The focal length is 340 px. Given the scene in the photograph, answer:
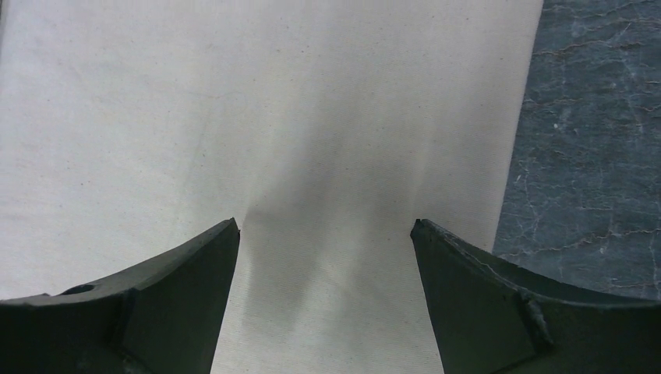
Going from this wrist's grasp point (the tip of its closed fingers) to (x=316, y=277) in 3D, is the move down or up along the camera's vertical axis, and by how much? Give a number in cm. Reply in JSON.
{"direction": "down", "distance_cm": 2.5}

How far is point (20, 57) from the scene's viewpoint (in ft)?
0.574

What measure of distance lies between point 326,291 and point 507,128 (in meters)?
0.110

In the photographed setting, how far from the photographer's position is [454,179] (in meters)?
0.150

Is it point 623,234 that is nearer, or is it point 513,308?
point 513,308

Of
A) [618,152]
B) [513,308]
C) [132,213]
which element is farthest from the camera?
[132,213]

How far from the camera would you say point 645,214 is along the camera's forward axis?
0.142 meters

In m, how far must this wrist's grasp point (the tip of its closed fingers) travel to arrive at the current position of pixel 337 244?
0.013

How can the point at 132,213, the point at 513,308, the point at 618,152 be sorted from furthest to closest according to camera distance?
the point at 132,213
the point at 618,152
the point at 513,308

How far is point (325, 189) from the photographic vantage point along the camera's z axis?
0.157m

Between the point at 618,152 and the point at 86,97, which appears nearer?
the point at 618,152

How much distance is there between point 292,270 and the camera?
15.9 cm

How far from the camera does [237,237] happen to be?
0.148 metres

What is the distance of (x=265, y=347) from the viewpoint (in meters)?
0.162

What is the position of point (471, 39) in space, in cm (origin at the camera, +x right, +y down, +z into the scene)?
(6.4, -6.6, 14.9)

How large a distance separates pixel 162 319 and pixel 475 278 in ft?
0.262

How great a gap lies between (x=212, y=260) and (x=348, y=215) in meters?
0.065

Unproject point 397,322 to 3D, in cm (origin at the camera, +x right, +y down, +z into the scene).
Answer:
(3.1, 6.2, 15.4)

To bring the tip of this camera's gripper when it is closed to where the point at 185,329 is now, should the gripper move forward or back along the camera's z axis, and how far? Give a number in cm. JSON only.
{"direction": "back", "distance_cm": 5.5}

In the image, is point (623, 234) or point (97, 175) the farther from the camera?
point (97, 175)

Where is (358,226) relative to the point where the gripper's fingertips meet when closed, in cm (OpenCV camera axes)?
(1.5, 0.1, 0.6)

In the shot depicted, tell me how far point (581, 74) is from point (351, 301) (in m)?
0.142

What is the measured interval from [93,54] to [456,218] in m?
0.196

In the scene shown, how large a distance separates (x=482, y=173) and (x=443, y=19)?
7.1cm

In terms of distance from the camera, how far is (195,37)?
0.538 ft

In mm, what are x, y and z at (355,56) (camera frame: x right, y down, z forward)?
(12, -61, 155)

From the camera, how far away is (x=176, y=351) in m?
0.090
